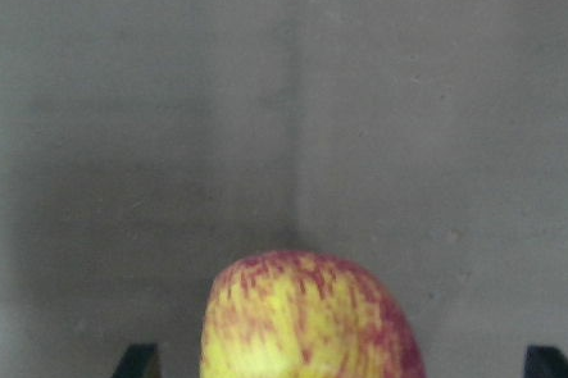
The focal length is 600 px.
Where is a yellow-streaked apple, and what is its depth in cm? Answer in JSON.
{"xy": [312, 369], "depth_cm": 12.3}
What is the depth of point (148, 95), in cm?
17.4
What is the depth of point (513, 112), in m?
0.18
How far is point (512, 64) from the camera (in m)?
0.17
